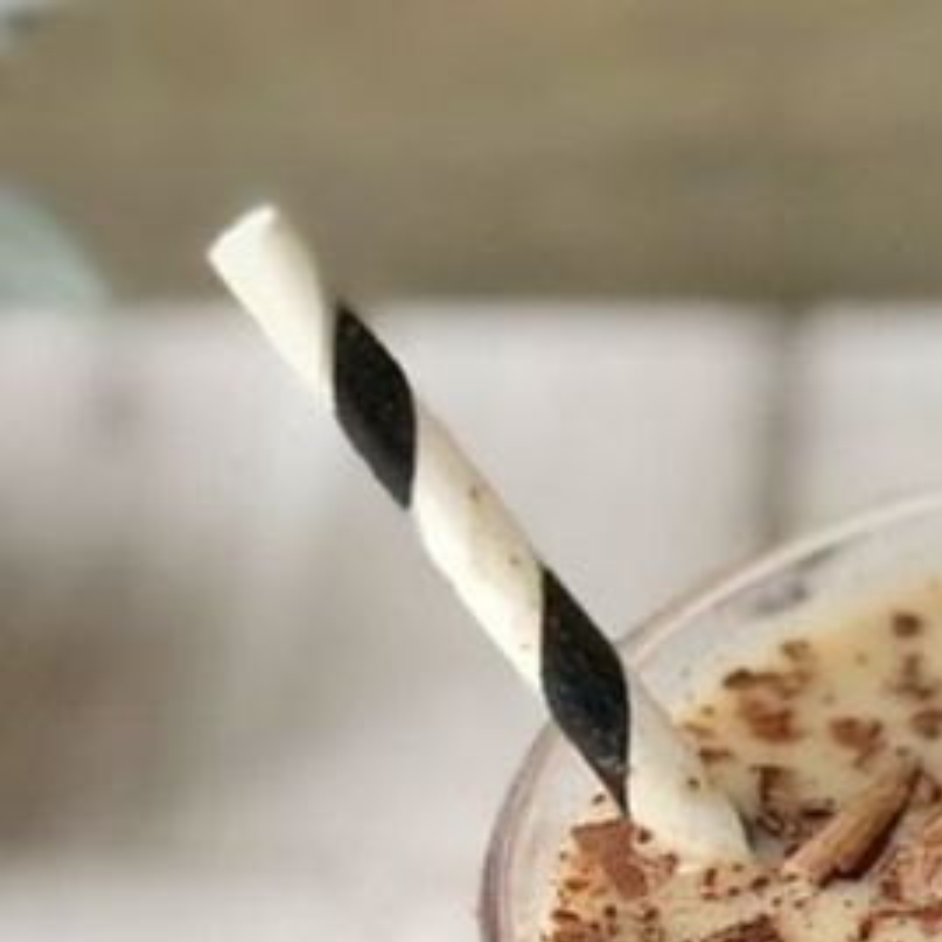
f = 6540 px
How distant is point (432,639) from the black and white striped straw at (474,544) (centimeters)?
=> Approx. 18.3 cm
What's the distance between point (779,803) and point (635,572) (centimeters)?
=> Approx. 17.2 cm
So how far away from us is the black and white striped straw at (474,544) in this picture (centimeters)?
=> Approx. 38.9 cm
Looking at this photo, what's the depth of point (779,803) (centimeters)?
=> Approx. 40.5 cm
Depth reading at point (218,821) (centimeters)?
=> Approx. 55.0 cm
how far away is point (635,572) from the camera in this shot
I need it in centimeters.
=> Approx. 57.2 cm
